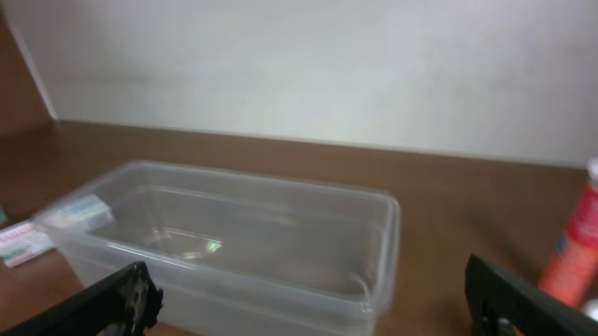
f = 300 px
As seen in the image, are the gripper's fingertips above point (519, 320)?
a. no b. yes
b. yes

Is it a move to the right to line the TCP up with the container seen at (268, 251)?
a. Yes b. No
b. No

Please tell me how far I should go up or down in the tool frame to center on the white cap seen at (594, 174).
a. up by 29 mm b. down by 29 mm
b. down by 29 mm

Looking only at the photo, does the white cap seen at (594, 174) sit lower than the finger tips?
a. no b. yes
a. no

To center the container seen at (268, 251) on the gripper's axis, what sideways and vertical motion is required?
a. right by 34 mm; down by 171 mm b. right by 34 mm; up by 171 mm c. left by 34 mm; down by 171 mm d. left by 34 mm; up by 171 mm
c. left by 34 mm; down by 171 mm

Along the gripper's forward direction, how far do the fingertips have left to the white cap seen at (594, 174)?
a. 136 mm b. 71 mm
a. 136 mm

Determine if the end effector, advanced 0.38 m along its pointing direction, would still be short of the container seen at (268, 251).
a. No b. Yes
a. No

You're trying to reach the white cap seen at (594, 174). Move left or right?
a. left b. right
b. right

